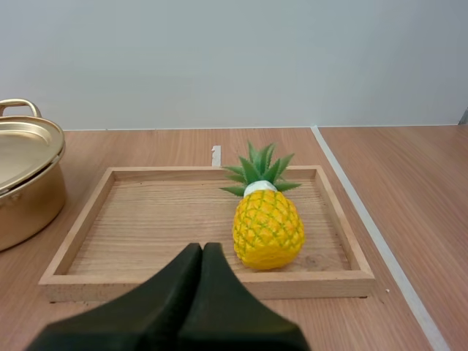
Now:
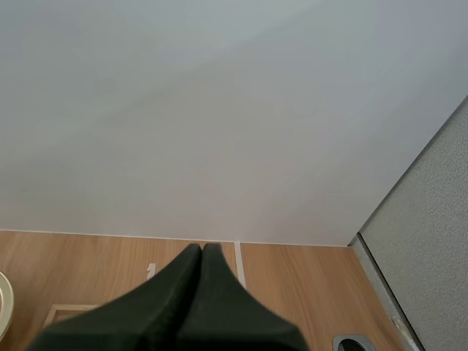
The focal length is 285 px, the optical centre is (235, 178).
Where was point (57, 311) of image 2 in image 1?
[114, 172]
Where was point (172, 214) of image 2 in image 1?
[235, 86]
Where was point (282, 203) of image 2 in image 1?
[370, 52]
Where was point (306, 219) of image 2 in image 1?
[402, 78]
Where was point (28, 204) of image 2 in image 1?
[77, 87]
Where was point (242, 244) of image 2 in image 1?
[320, 128]
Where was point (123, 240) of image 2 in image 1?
[181, 131]
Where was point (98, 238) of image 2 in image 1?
[153, 131]
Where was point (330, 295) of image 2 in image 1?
[455, 164]
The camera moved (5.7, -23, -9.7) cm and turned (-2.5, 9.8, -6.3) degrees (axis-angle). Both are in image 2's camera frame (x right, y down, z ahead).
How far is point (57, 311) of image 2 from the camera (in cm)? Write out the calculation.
Match in image 1: (114, 172)
Lens distortion: small
Corrected for the turn = (114, 172) rotated by (2.5, -9.8, 6.3) degrees = (53, 141)
Disparity in y = 141 - 311 = -170 px
Pixels from centre = 141 - 178 = -37 px
Depth = (focal length × move down - pixels from centre × move ahead) / disparity = (285 × (-23) - (-37) × (-9.7)) / (-170) = (-6555 - 358.9) / (-170) = -6913.9 / (-170) = 40.7 cm
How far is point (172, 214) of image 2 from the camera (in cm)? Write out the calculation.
Match in image 1: (235, 86)
Lens distortion: small
Corrected for the turn = (235, 86) rotated by (2.5, -9.8, 6.3) degrees = (197, 69)
Disparity in y = 69 - 214 = -145 px
Pixels from centre = 69 - 178 = -109 px
Depth = (focal length × move down - pixels from centre × move ahead) / disparity = (285 × (-23) - (-109) × (-9.7)) / (-145) = (-6555 - 1057.3) / (-145) = -7612.3 / (-145) = 52.5 cm
